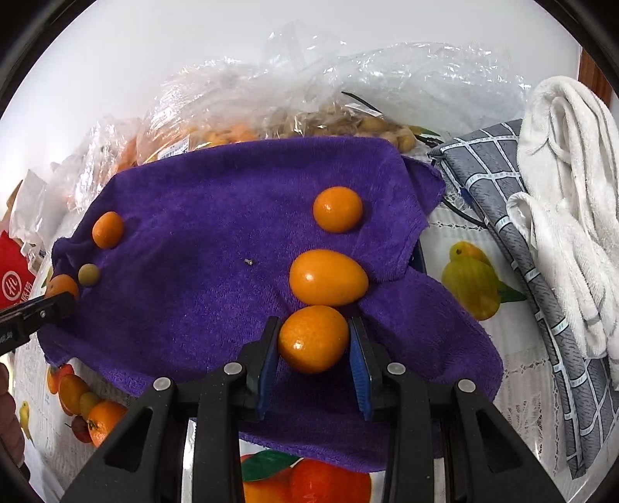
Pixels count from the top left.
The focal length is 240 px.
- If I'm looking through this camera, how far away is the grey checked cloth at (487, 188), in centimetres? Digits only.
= 14.3
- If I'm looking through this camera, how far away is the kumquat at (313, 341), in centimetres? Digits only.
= 9.7
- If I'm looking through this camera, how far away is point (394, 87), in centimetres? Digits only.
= 15.0
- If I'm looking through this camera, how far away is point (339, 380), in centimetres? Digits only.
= 11.2
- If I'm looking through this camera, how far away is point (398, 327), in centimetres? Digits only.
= 11.2
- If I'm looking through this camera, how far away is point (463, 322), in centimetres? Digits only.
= 9.0
